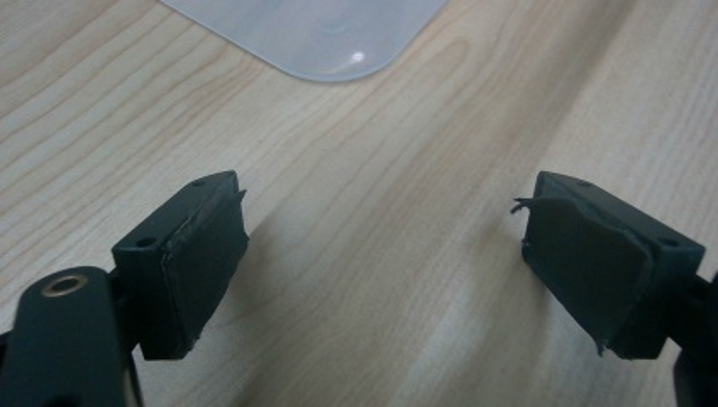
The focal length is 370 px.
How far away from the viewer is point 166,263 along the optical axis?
6.4 centimetres

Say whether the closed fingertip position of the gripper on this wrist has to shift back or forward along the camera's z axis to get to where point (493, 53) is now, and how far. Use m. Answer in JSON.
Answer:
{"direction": "forward", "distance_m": 0.021}

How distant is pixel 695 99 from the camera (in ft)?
0.408

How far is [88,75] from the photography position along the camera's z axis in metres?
0.128

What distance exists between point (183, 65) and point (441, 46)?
9.3 cm

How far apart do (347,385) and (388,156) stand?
0.215 ft

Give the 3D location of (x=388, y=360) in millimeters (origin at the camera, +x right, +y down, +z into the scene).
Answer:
(7, 39, 91)

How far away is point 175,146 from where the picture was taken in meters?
0.117

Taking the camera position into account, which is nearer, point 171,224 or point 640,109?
point 171,224

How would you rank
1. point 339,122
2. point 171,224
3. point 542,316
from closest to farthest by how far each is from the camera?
1. point 171,224
2. point 542,316
3. point 339,122

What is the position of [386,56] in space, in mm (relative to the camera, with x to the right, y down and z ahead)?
(10, -53, 132)

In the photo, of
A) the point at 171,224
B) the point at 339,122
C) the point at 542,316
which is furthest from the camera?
the point at 339,122

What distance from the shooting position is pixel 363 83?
0.416 feet

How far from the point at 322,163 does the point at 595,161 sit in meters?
0.085

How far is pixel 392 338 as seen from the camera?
0.093 metres

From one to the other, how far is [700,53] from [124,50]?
21.0 cm

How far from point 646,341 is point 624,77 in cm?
10.2

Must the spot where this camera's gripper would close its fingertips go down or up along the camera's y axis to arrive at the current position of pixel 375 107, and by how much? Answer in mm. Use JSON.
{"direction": "up", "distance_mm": 34}

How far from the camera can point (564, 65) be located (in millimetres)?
131

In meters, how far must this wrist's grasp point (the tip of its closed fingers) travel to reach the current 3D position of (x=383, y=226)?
0.008

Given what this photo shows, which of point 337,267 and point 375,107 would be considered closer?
point 337,267

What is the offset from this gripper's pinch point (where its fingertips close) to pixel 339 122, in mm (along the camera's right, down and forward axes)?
(-16, -28, 9)

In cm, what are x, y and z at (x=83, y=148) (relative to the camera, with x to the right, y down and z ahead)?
(-8.8, -1.8, 11.6)

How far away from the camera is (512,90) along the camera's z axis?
126mm

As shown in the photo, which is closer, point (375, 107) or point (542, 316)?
point (542, 316)

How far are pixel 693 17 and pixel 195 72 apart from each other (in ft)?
0.615

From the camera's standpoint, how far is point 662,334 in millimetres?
65
